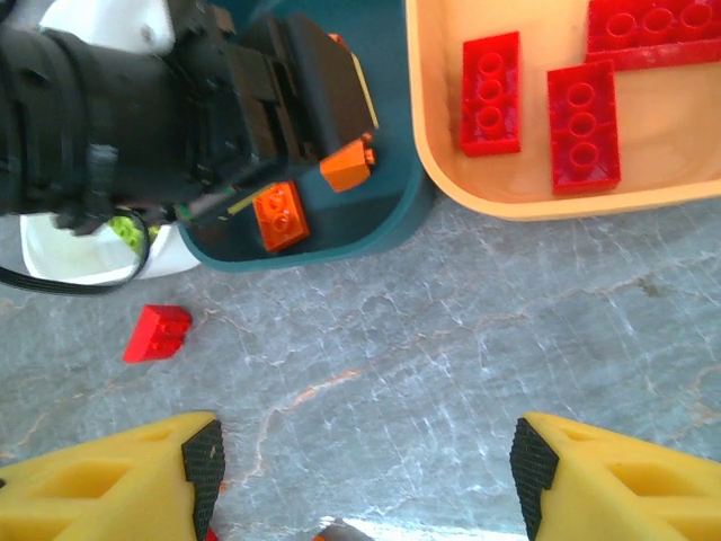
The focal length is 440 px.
<question>If I drew a straight line from the spot at (577, 63) to the spot at (125, 241), how long would it be? (Unit: m) No need to be exact. Format: JSON</question>
<answer>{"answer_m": 0.36}</answer>
<question>Camera distance of the spot at (434, 273)? (Unit: m) No need to be exact. Format: JSON</question>
<answer>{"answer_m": 0.27}</answer>
<question>Give me the range from the camera to the spot at (6, 210). (Unit: m) No need to be exact. Format: JSON</question>
<answer>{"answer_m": 0.13}</answer>
<question>Estimate depth: the spot at (186, 160). (Unit: m) No need to be exact. Format: JSON</question>
<answer>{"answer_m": 0.15}</answer>
<question>Taking 0.5 metres as the threshold, is the spot at (632, 348) beyond it from the camera? Format: JSON</question>
<answer>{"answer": false}</answer>
<question>Please tell me the depth of the spot at (577, 63) as seen from the camera. (Unit: m) No need to be exact. Format: JSON</question>
<answer>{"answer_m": 0.25}</answer>
